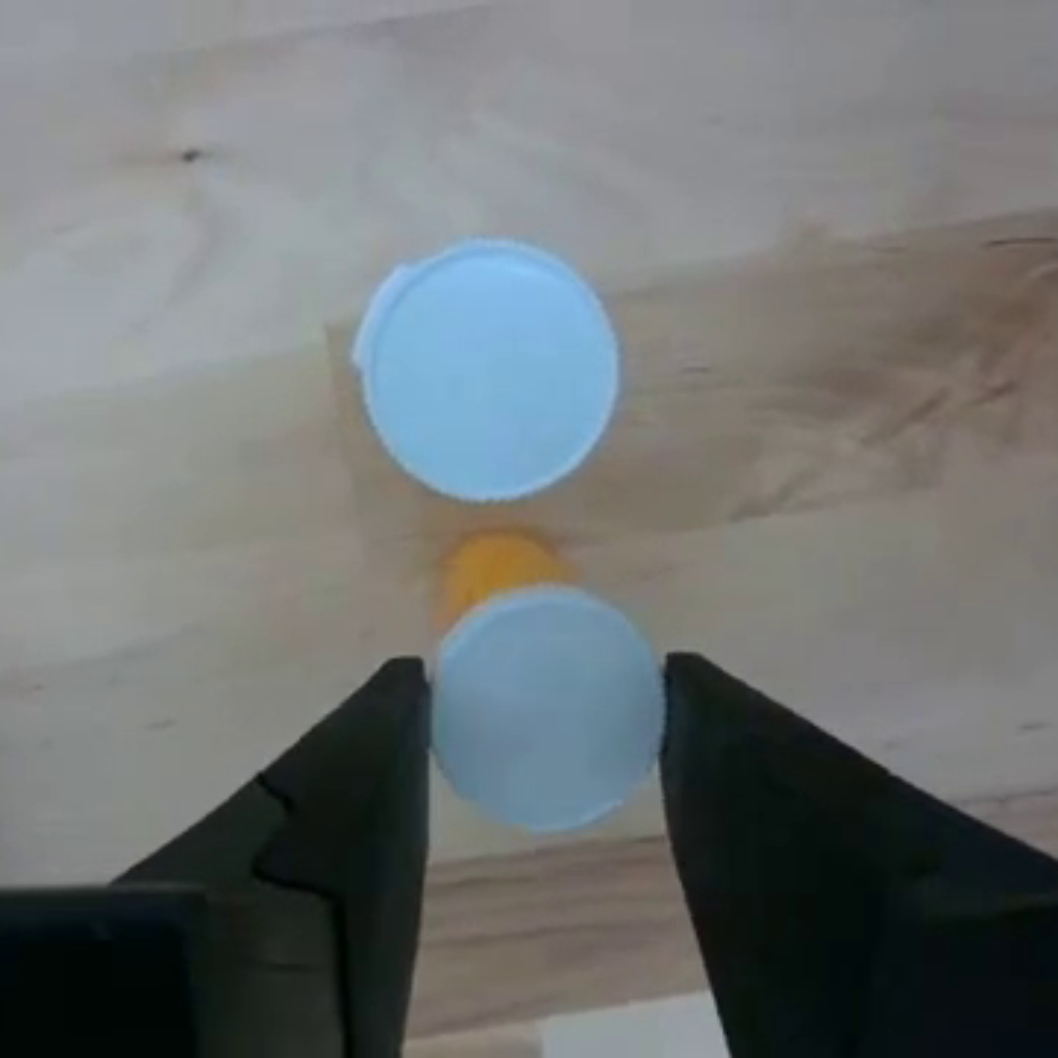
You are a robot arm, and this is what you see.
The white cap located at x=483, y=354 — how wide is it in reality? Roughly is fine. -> 25 millimetres.
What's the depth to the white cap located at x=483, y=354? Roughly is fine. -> 93 millimetres.
